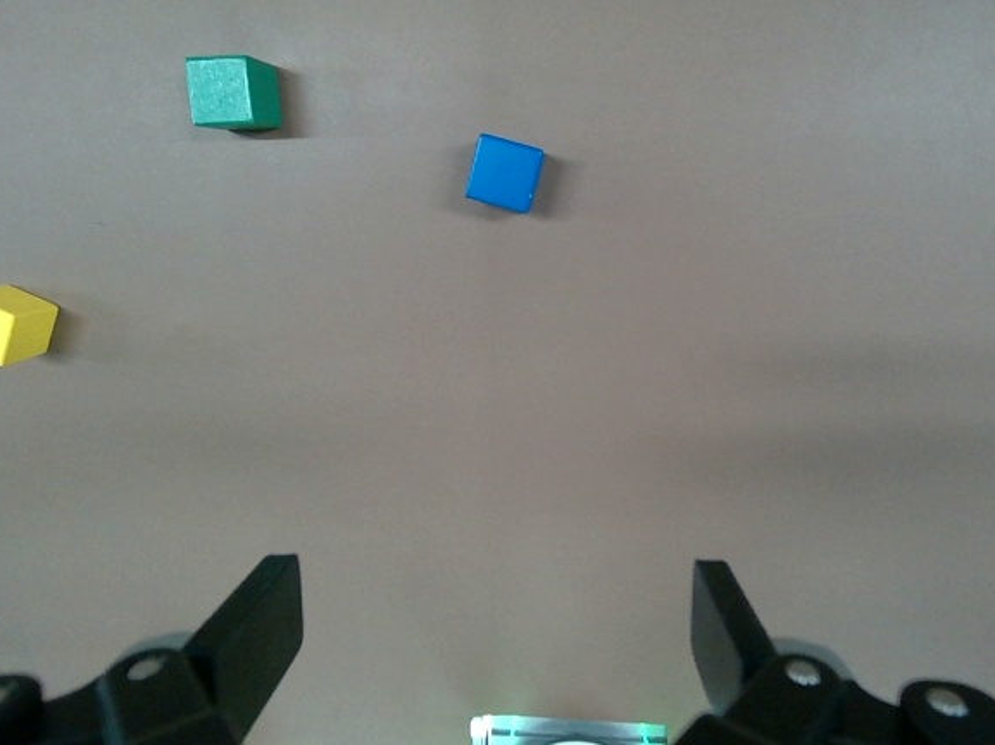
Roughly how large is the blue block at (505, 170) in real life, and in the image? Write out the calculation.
Physical size ~ 4.8 cm
Edges: (496, 206), (513, 141)
Size in the image = sqrt((513 - 496)**2 + (206 - 141)**2) = 67 px
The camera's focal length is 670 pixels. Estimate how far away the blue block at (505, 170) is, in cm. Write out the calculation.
Depth = focal length * physical size / size in the image = 670 * 4.8 / 67 = 48.0 cm
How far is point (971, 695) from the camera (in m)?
0.096
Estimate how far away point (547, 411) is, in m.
0.595
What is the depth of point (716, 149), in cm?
54.0
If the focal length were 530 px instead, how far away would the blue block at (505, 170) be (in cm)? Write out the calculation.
Depth = focal length * physical size / size in the image = 530 * 4.8 / 67 = 38.0 cm
